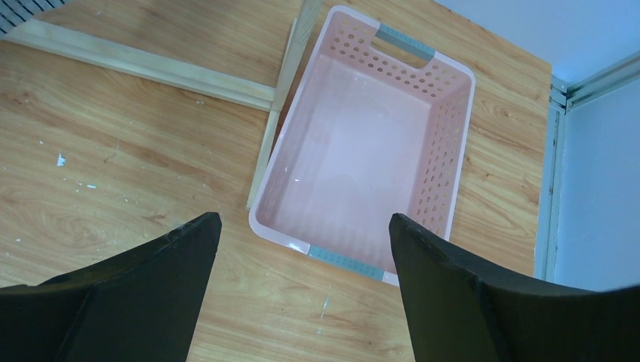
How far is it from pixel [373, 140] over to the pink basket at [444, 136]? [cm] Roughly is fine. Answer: ~9 cm
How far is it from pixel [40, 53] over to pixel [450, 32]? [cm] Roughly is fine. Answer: ~58 cm
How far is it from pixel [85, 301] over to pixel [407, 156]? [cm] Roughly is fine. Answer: ~44 cm
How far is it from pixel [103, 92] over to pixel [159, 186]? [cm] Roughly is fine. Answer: ~13 cm
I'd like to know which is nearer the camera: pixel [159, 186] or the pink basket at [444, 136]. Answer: Pixel [159, 186]
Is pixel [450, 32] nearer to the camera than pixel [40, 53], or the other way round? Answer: Pixel [40, 53]
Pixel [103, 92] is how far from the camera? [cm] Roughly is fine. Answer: ~37 cm
